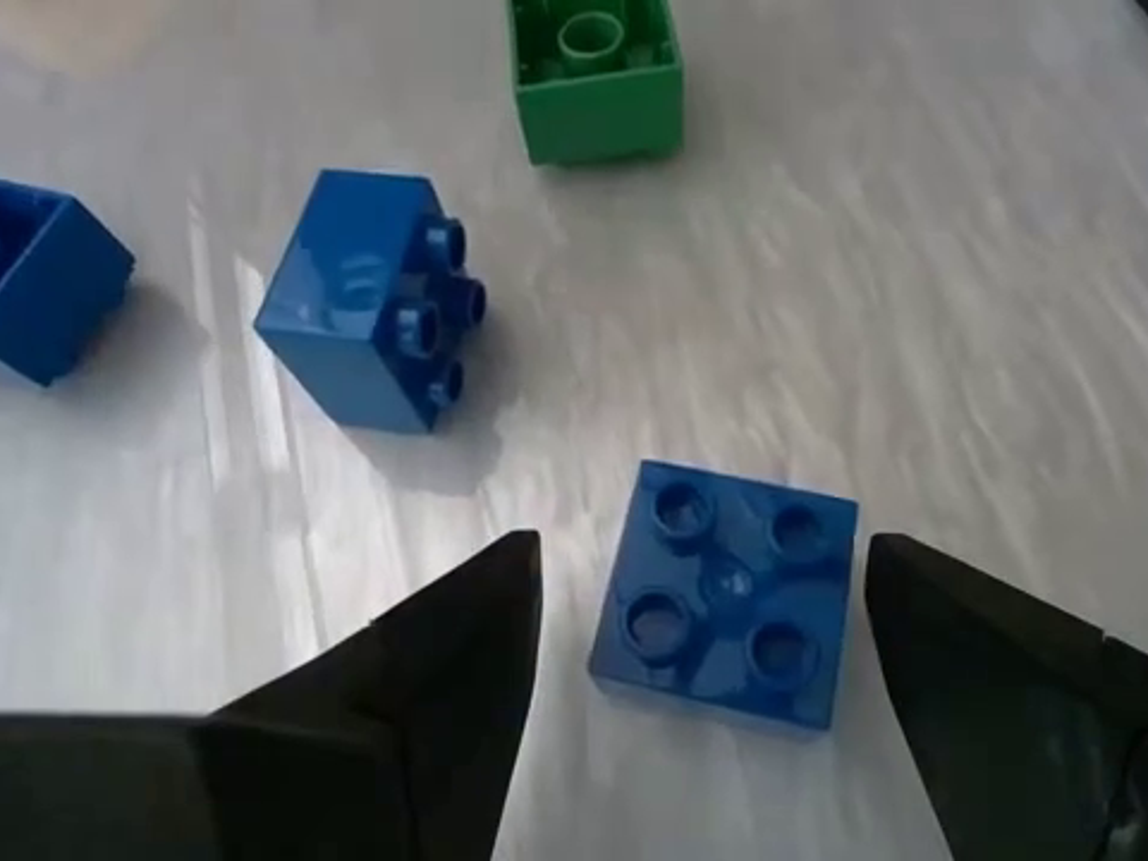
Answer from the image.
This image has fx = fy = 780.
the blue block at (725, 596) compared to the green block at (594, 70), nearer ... blue block
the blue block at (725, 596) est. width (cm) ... 3.2
